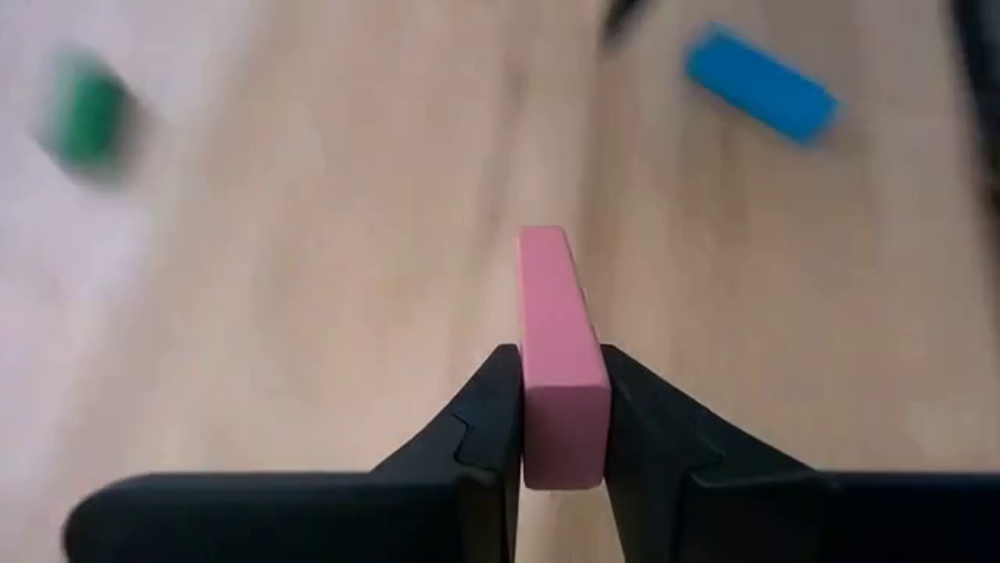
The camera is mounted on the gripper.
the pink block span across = 0.014 metres
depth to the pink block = 0.082 metres
